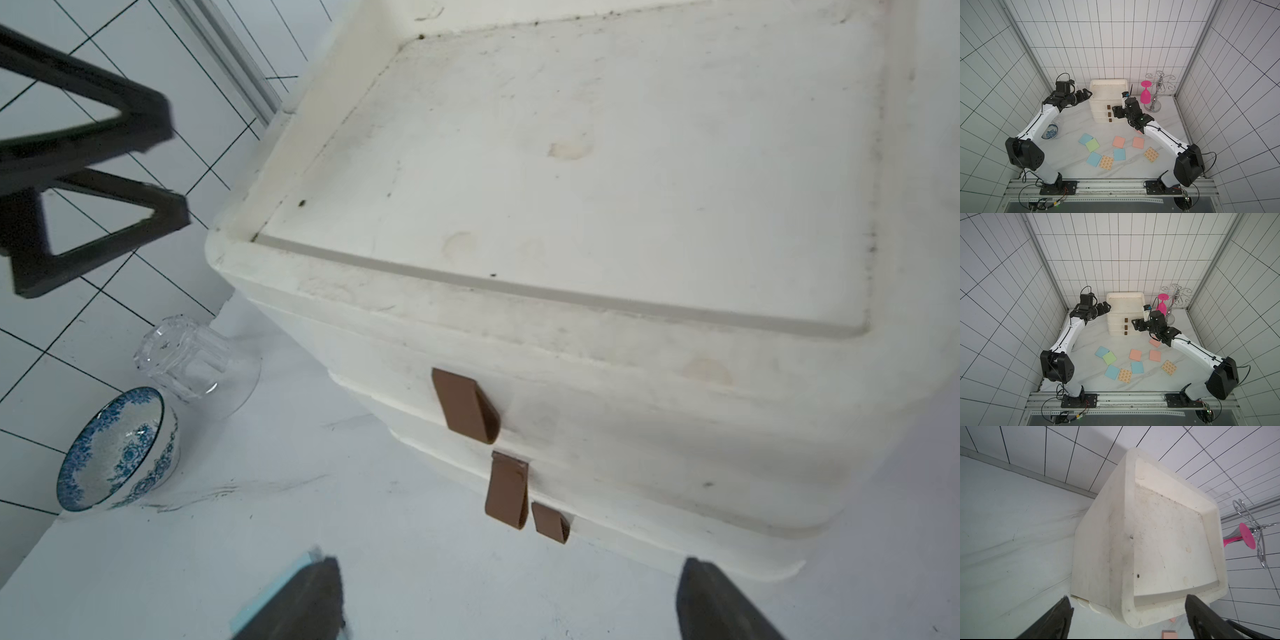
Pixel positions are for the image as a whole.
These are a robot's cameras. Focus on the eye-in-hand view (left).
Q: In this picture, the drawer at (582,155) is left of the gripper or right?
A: Right
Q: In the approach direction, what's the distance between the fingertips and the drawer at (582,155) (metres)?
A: 0.127 m
